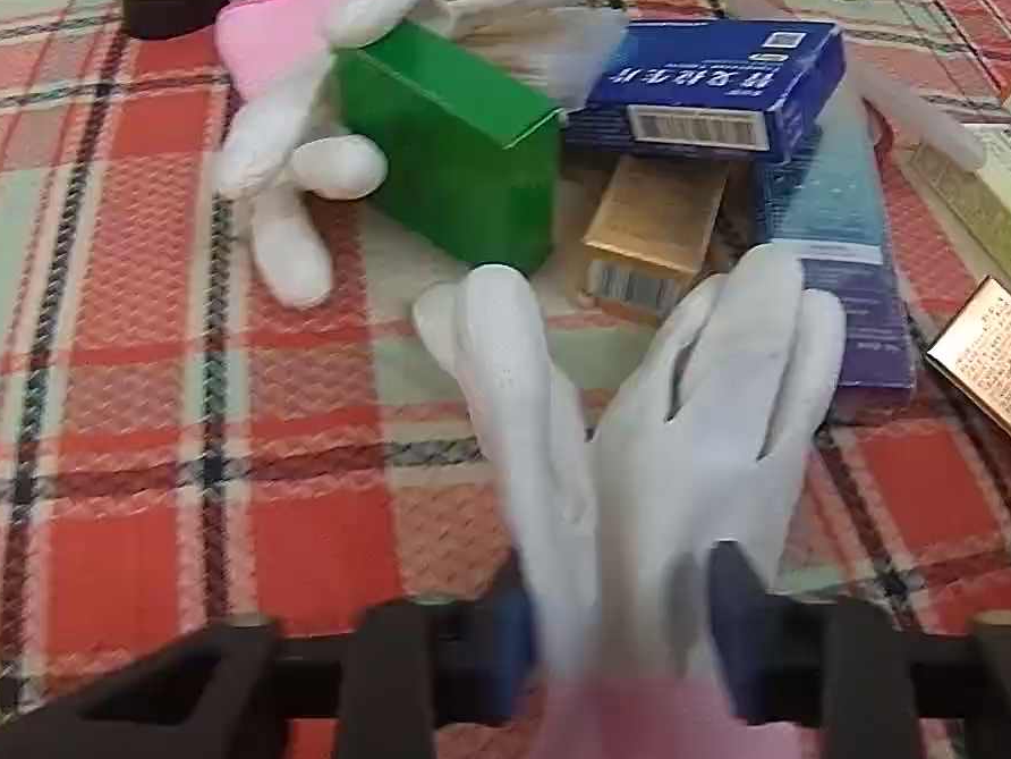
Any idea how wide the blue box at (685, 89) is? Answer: 6.7 centimeters
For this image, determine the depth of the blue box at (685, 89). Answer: 22.6 centimeters
